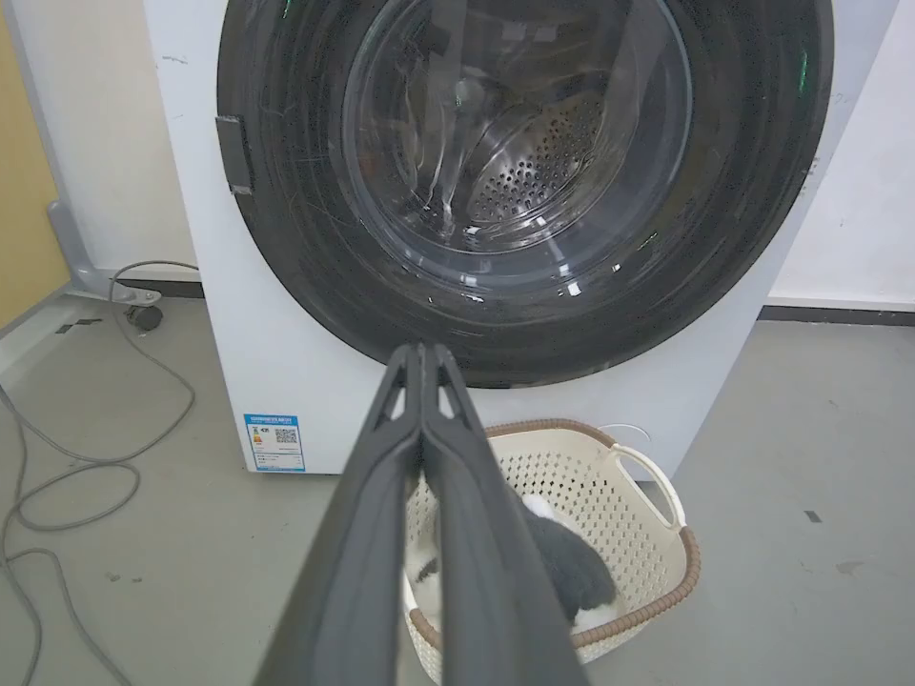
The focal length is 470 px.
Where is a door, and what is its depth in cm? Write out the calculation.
Position in the image: (301, 237)
Opposite edges: (234, 194), (796, 194)
Apparent span = 796 - 234 = 562 px
True span: about 49.3 cm
Depth = focal length * true span / apparent span = 470 * 49.3 / 562 = 41.2 cm
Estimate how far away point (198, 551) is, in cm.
59.9
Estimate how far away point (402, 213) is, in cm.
49.2
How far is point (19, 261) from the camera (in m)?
0.868
